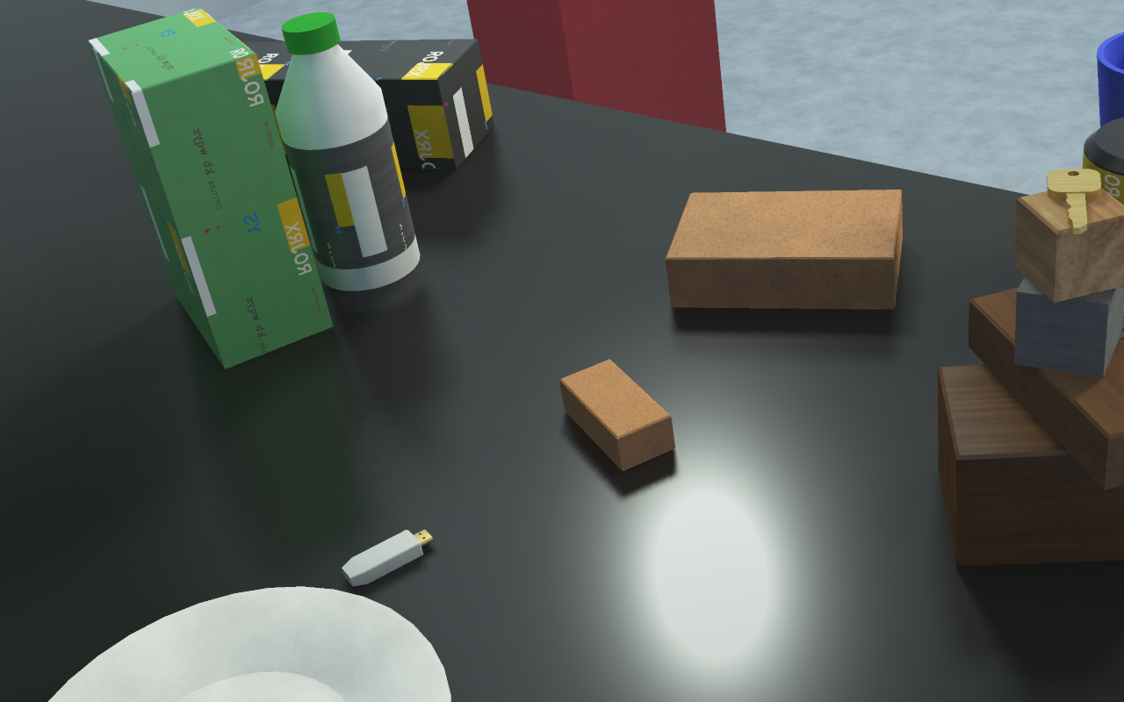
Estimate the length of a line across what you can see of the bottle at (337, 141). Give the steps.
Physical span ≈ 16.1 cm
Edges: (306, 14), (374, 287)
Span in pixels = sqrt((374 - 306)^2 + (287 - 14)^2) = 281 px
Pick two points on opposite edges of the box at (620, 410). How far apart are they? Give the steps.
Physical span ≈ 3.3 cm
Edges: (592, 438), (642, 390)
Span in pixels = sqrt((642 - 592)^2 + (438 - 390)^2) = 69 px
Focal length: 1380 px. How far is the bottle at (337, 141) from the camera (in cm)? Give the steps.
Depth = focal length * physical span / span in pixels = 1380 * 16.1 / 281 = 79.1 cm
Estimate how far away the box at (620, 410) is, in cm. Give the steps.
Depth = focal length * physical span / span in pixels = 1380 * 3.3 / 69 = 66.0 cm
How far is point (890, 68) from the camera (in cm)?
318.2
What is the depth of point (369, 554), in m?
0.604
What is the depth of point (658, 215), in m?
0.844
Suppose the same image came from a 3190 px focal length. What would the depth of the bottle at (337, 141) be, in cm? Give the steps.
Depth = focal length * physical span / span in pixels = 3190 * 16.1 / 281 = 182.8 cm
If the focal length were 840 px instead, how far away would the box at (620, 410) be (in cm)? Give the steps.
Depth = focal length * physical span / span in pixels = 840 * 3.3 / 69 = 40.2 cm
